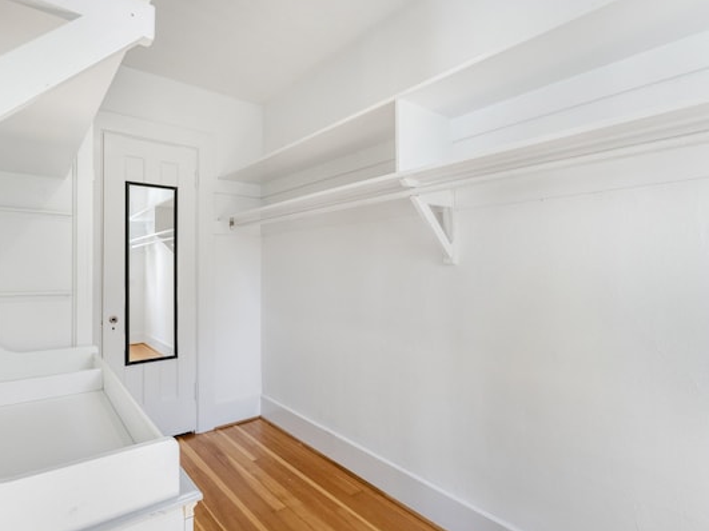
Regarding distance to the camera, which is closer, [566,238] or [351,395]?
[566,238]

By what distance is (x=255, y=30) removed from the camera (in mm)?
2317

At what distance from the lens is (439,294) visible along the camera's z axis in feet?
6.42

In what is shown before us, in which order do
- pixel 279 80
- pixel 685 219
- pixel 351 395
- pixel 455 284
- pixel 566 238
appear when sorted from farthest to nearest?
pixel 279 80 → pixel 351 395 → pixel 455 284 → pixel 566 238 → pixel 685 219

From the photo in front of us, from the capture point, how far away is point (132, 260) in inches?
106

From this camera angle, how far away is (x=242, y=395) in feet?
10.4

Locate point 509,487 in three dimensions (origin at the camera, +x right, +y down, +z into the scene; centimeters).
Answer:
(66, 96, 167)

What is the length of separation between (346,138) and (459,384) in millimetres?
1430

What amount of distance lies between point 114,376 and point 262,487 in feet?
3.91

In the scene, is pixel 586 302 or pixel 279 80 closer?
pixel 586 302

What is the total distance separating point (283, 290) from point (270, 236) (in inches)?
19.0

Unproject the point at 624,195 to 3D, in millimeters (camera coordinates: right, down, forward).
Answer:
(939, -243, 1401)

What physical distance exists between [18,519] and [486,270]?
5.59 feet

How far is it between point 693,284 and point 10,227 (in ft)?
8.96

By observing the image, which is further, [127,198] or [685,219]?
[127,198]

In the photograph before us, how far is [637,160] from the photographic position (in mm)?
1370

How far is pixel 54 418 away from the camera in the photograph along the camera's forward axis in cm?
133

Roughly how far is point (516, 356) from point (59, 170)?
222cm

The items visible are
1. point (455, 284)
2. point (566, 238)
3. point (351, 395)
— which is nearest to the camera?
point (566, 238)

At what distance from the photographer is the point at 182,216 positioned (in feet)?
9.57

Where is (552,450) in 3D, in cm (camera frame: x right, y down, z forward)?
(78, 73, 155)

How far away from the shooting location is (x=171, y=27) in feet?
7.41

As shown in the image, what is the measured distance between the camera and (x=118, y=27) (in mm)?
794
